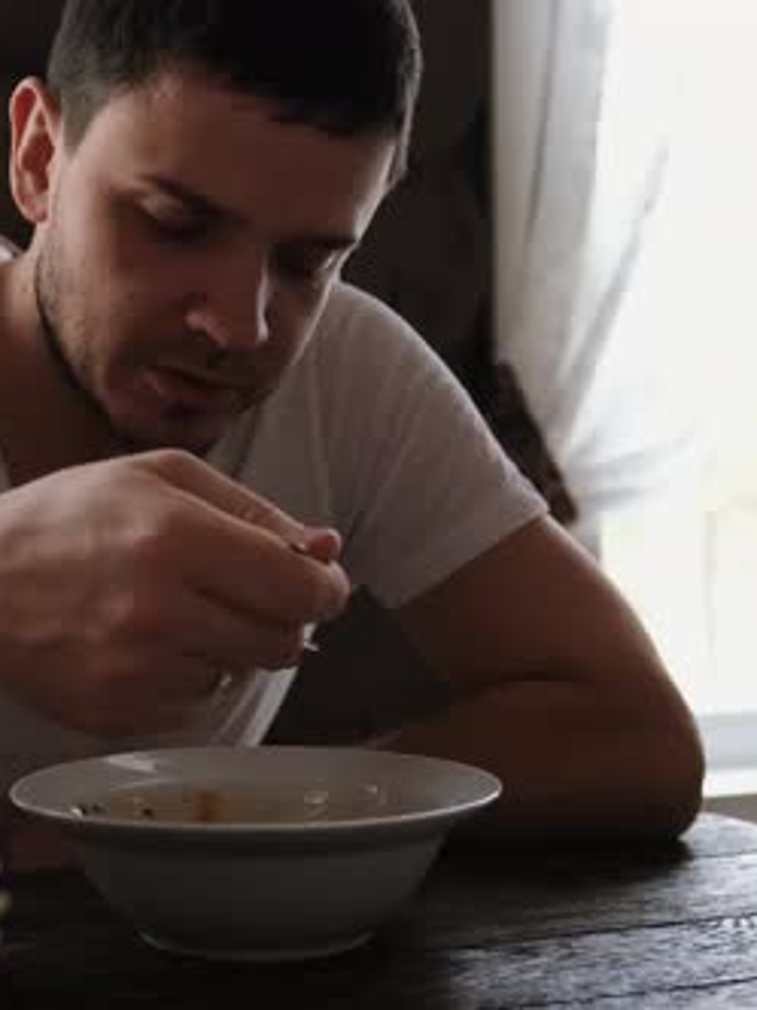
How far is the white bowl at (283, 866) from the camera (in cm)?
80.4
